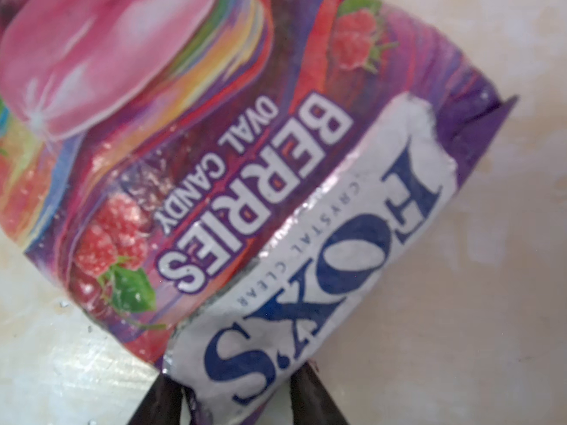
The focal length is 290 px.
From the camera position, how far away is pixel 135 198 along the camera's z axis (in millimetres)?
58

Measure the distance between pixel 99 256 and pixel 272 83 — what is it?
0.052m

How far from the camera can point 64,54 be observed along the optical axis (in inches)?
2.17

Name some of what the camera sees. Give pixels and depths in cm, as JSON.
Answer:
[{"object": "purple pouch", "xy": [146, 143], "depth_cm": 5.9}]

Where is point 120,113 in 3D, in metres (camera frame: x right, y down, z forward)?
(-0.036, -0.020, 0.058)

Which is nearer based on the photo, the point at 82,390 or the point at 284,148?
the point at 284,148

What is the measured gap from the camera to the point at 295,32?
0.062m

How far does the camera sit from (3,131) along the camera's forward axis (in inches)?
2.24

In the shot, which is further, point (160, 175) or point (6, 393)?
point (6, 393)

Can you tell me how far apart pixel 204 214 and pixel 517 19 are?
0.404ft

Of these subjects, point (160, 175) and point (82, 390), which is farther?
point (82, 390)

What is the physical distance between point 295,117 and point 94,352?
97mm

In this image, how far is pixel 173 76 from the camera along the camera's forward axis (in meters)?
0.058

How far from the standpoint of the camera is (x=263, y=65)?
0.061 m

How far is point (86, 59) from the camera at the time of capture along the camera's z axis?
5.6cm

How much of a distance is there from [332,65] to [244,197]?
0.032 metres

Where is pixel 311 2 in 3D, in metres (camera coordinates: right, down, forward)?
(0.005, -0.042, 0.064)

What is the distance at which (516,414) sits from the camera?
10.9 cm
